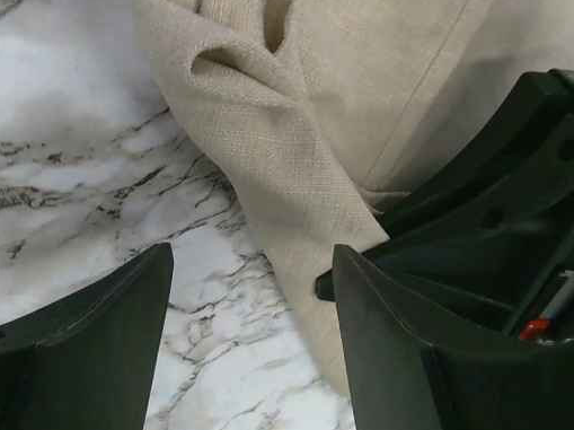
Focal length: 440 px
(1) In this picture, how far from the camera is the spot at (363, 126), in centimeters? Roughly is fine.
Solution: 20 cm.
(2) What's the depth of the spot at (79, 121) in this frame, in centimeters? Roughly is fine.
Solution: 14 cm.
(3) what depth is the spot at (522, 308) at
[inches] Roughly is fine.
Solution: 7 in.
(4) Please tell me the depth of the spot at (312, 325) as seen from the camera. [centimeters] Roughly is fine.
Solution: 22 cm.
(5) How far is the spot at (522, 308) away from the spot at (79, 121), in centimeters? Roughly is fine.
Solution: 18 cm.
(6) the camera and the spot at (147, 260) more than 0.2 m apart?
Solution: No.
